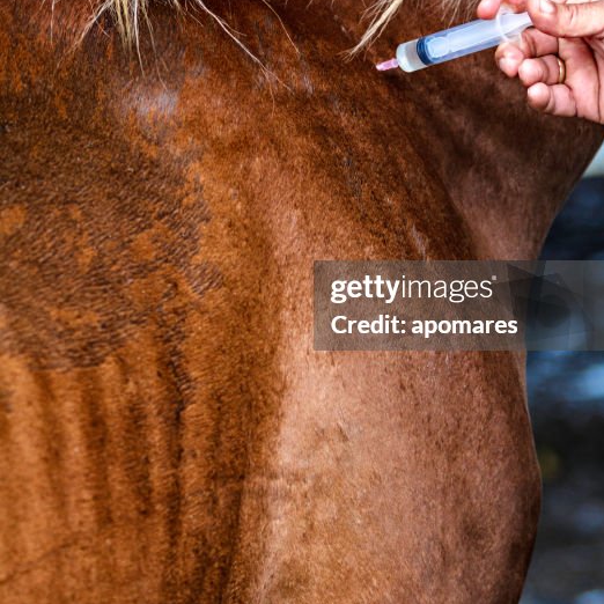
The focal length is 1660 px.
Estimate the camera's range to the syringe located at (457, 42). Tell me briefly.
Looks like 113.1 cm.
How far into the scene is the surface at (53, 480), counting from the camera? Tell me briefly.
Roughly 98.7 cm from the viewpoint.
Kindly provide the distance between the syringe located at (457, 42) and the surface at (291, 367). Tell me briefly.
Around 25.0 cm, point to point.
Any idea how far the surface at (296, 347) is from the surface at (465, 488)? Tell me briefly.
Around 14.8 cm, point to point.
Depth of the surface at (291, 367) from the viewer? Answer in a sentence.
I'd estimate 104.4 cm.
